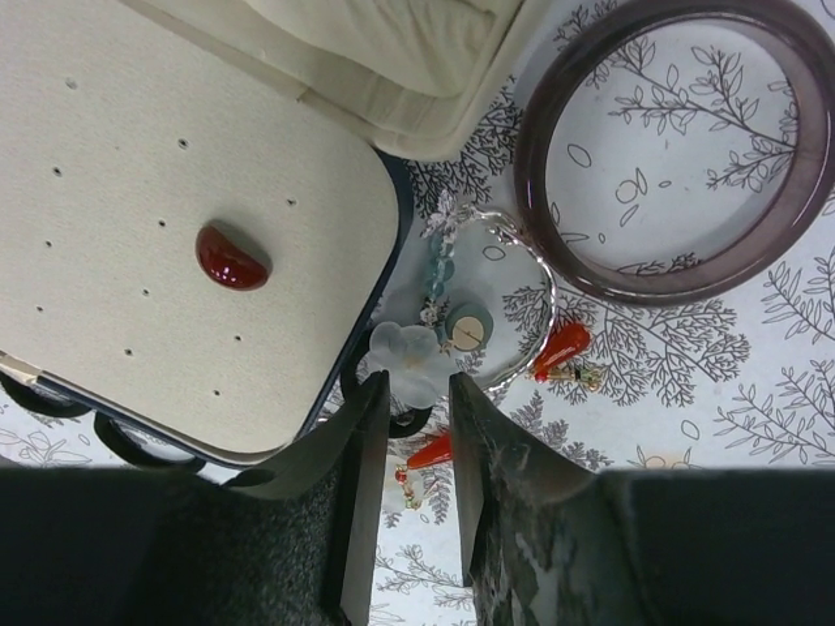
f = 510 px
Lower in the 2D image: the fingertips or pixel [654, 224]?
The fingertips
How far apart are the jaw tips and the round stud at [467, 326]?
Approx. 2.2 centimeters
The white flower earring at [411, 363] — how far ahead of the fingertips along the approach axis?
Approx. 0.8 centimeters
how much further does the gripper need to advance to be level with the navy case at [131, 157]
Approx. 1.8 centimeters
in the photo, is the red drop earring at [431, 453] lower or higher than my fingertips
Lower
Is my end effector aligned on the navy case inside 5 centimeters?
No
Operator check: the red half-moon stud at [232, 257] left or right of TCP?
Left
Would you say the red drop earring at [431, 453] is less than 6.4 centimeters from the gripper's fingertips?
Yes
